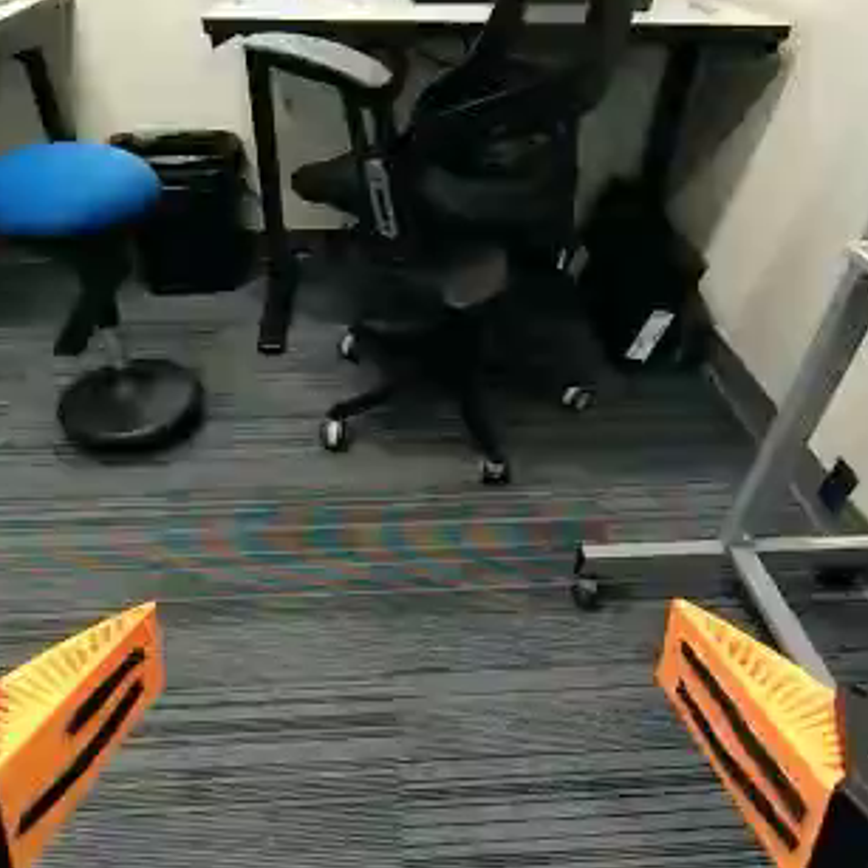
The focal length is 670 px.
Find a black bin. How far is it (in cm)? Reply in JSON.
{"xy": [196, 241], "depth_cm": 200.0}
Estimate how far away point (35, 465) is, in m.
1.493
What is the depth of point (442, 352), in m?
1.742
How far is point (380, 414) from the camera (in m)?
1.650
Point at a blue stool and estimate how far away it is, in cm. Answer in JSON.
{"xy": [72, 199], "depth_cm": 111.7}
